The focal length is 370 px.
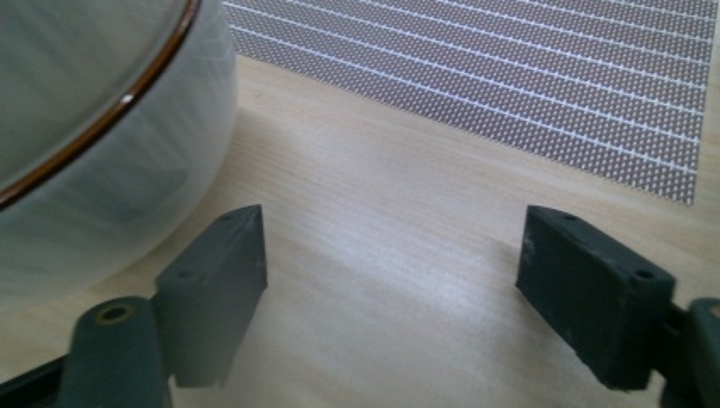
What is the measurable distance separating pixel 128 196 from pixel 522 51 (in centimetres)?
14.7

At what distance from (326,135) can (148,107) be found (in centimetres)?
7.3

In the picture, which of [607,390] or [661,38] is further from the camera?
[661,38]

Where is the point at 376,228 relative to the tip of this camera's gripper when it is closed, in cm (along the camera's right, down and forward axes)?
(-0.3, 0.0, 0.5)

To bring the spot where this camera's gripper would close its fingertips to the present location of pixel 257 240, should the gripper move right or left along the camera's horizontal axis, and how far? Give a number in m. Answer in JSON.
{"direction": "left", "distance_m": 0.033}

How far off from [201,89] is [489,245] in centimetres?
9.0

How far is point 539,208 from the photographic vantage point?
8.7 cm

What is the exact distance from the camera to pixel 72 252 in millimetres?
75

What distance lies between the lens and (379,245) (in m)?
0.115

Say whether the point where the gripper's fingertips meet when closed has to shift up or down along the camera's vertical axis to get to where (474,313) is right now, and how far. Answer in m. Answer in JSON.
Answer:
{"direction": "down", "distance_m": 0.023}

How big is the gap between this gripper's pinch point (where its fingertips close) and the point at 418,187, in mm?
20

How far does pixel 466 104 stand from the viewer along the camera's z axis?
5.39 inches

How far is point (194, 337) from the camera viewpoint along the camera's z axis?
63mm

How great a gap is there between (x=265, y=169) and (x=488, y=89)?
0.088 meters

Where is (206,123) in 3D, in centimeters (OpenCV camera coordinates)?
(-3.7, -1.9, 8.8)

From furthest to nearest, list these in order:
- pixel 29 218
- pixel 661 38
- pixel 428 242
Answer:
1. pixel 661 38
2. pixel 428 242
3. pixel 29 218

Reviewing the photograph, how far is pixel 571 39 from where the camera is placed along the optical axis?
0.486 feet

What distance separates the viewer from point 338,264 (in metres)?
0.113

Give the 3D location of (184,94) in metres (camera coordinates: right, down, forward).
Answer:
(-0.036, -0.023, 0.076)

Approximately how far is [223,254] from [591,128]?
127mm

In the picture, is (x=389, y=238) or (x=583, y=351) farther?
(x=389, y=238)

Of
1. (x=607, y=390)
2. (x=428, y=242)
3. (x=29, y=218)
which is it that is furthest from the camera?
(x=428, y=242)

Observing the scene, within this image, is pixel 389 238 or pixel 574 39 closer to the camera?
pixel 389 238

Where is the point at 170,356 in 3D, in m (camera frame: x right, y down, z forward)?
(-0.033, 0.027, 0.064)

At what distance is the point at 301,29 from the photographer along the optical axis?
0.533ft

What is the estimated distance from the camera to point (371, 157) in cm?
12.9

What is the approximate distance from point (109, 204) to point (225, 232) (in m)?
0.023
